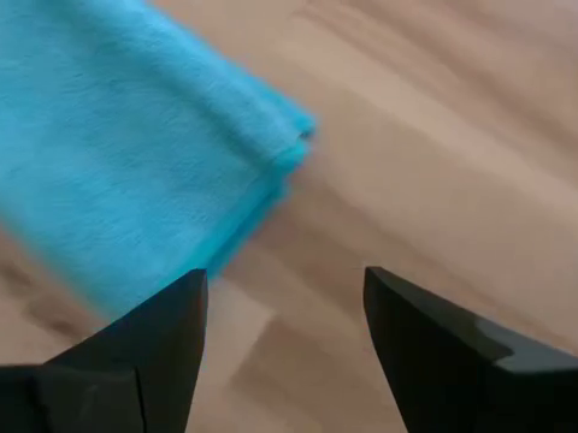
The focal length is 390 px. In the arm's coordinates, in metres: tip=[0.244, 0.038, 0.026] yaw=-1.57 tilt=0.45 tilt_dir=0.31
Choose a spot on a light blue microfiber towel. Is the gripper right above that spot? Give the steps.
Light blue microfiber towel: at (113, 138)
Spot straight below the gripper: (295, 272)
Gap right in the picture ~ -0.070 m
Gap up in the picture ~ 0.052 m
Picture right, in the arm's axes = (cos(yaw), sin(yaw)) = (cos(-1.57), sin(-1.57)) = (0.001, -1.000)
Picture up, in the arm's axes = (-sin(yaw), cos(yaw)) = (1.000, 0.001)
Move = gap right * picture right + gap up * picture up = -0.070 * (0.001, -1.000) + 0.052 * (1.000, 0.001) = (0.052, 0.070) m
Target = tip + move = (0.244, 0.038) + (0.052, 0.070) = (0.296, 0.108) m
Distance to move = sqrt(0.052**2 + 0.070**2) = 0.087 m
Lined up (within 0.02 m)? 0.087 >= 0.02, so no
